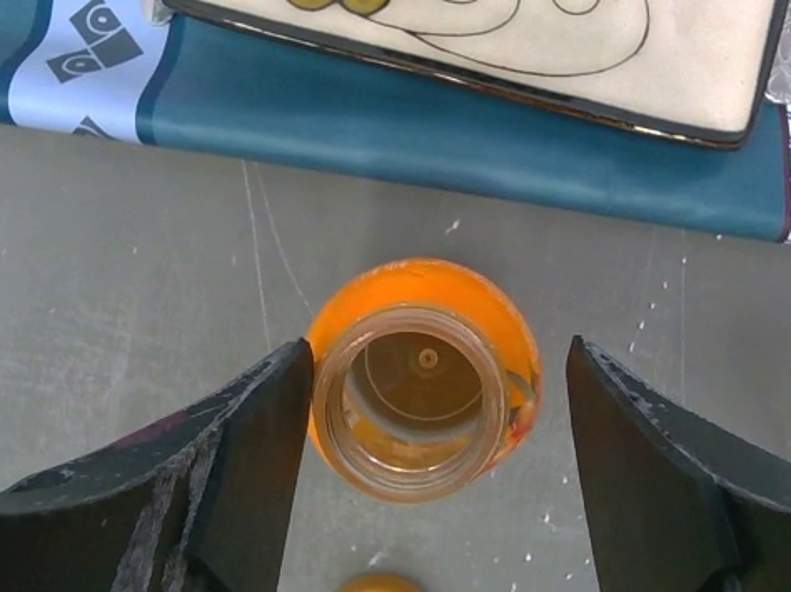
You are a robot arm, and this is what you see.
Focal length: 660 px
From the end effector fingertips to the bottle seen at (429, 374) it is 9mm.
